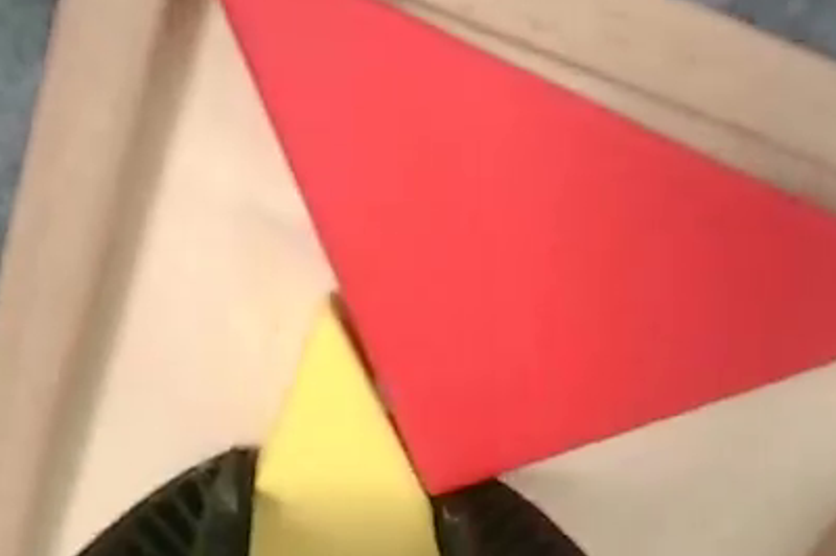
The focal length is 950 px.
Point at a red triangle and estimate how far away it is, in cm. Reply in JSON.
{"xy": [565, 281], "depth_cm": 10.8}
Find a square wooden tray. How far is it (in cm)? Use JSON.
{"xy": [166, 276], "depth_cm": 11.3}
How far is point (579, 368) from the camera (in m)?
0.11
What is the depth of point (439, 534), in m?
0.12
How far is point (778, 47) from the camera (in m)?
0.10
